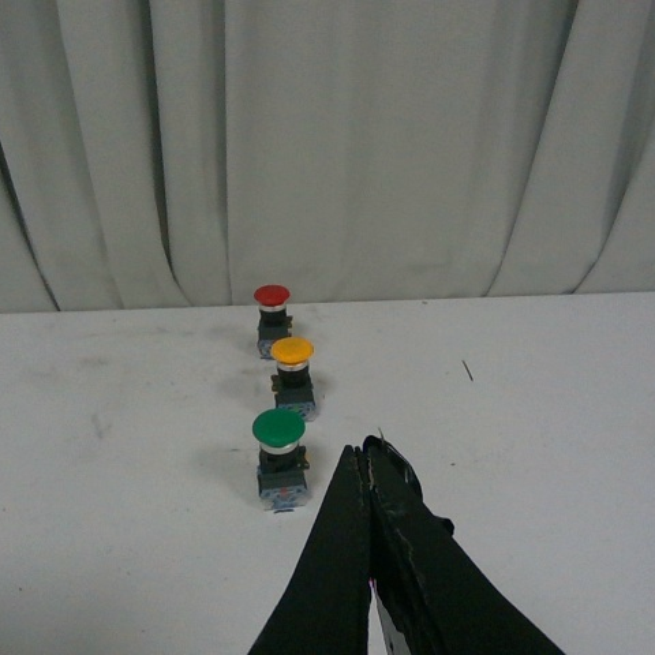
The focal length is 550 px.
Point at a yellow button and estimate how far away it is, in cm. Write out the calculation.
Position in the image: (289, 351)
Endpoints: (270, 351), (313, 351)
Size in the image = 313 - 270 = 43 px
Real size ~ 3.8 cm
Distance = focal length * real size / size in the image = 550 * 3.8 / 43 = 48.6 cm
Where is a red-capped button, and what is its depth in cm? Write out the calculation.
Position in the image: (272, 294)
Endpoints: (254, 296), (289, 296)
Size in the image = 289 - 254 = 35 px
Real size ~ 3.7 cm
Distance = focal length * real size / size in the image = 550 * 3.7 / 35 = 58.1 cm
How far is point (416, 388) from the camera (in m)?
0.55
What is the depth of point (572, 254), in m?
0.67
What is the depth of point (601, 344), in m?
0.61
